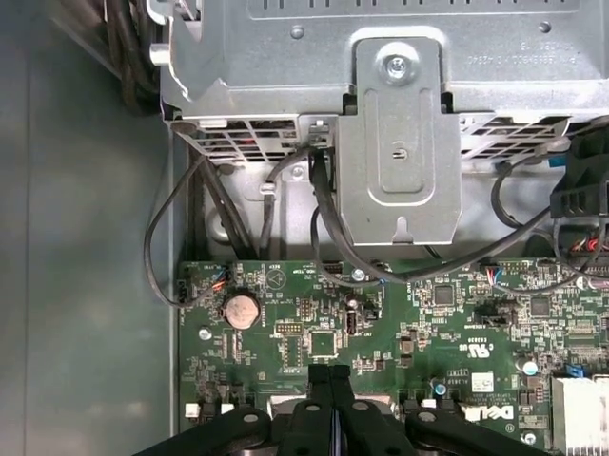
- What's the depth of the spot at column 116, row 261 in this frame?
- Around 0.165 m
- How far away does the spot at column 422, row 126 sit from the point where this was shot?
- Around 0.150 m
- How much distance separates the camera from the coin battery located at column 240, row 306?
- Around 0.226 m
- Not the pixel distance, the real one: how far is the spot at column 553, row 253 from the coin battery located at column 240, row 306?
- Around 0.200 m
- Give me the range from the camera to the spot at column 438, row 335.
- Around 0.228 m
- Which object lies further away from the lens, the spot at column 54, row 41 or the spot at column 540, row 233?
- The spot at column 540, row 233
- Quick one: depth of the spot at column 553, row 253?
- Around 0.239 m
